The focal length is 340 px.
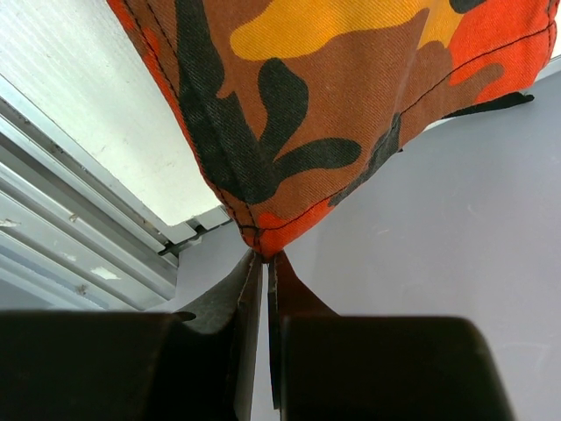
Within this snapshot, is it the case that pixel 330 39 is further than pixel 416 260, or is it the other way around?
pixel 416 260

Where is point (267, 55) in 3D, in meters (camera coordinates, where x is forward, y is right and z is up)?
(0.117, -0.004, 0.055)

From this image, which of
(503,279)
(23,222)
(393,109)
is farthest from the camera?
(23,222)

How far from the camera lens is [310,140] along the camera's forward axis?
0.134 m

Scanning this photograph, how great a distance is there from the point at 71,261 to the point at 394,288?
0.727ft

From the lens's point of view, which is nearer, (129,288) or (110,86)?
(110,86)

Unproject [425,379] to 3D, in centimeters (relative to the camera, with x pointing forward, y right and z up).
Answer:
(3.1, 1.3, -1.5)

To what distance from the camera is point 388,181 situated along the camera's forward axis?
230 mm

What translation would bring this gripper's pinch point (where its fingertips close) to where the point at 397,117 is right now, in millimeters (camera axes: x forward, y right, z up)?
(5, 59, 61)

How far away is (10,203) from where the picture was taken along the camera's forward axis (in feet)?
0.667

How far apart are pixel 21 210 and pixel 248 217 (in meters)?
0.165

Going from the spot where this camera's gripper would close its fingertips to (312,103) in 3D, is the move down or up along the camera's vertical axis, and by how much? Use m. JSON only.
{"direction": "up", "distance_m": 0.059}

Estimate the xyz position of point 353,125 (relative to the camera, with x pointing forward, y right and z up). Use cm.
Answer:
(13.7, 2.9, 3.6)

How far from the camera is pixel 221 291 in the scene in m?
0.094

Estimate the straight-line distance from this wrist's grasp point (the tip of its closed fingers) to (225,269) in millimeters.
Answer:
122

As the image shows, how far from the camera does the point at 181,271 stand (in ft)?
0.928

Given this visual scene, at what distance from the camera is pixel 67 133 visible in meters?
0.173

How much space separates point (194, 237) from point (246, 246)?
42 millimetres

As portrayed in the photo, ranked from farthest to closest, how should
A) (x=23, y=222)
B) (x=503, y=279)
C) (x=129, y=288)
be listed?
(x=129, y=288) → (x=23, y=222) → (x=503, y=279)

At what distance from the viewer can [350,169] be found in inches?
5.68

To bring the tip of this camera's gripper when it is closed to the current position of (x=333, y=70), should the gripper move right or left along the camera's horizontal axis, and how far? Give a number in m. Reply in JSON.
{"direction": "right", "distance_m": 0.026}

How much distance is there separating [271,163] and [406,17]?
7.2cm

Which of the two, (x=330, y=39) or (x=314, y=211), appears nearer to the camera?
(x=330, y=39)

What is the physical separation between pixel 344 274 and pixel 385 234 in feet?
0.118

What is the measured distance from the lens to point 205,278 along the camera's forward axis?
0.270 meters

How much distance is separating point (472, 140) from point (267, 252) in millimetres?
160

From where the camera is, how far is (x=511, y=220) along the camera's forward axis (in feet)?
0.615
